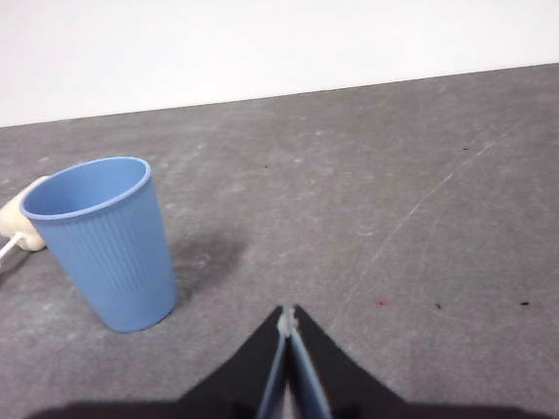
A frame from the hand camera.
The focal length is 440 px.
grip width for the cup - 7.0 cm
the cup longest visible dimension - 12.4 cm
viewer distance to the cup - 27.0 cm
